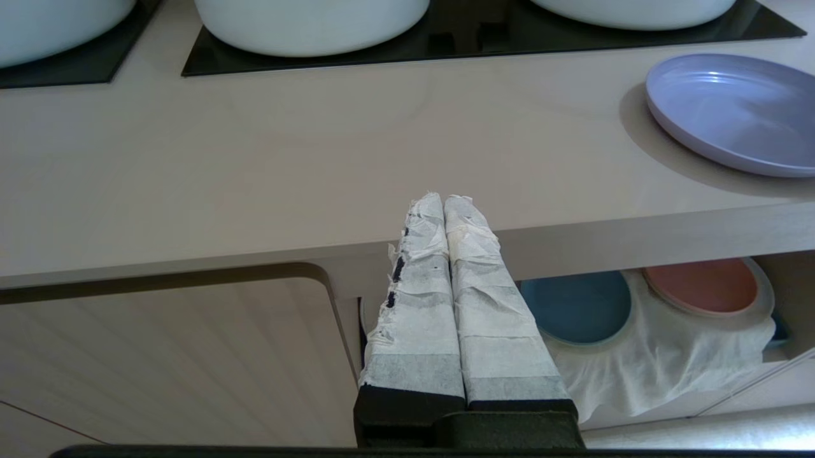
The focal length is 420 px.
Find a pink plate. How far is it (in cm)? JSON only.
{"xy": [711, 287], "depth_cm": 79.0}
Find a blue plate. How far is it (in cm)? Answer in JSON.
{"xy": [578, 304], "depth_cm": 78.2}
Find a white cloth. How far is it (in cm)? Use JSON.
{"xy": [677, 353], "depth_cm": 74.7}
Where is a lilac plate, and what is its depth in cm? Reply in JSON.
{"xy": [731, 102], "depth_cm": 46.1}
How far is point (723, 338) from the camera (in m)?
0.74
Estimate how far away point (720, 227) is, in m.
0.39
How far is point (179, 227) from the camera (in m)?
0.35
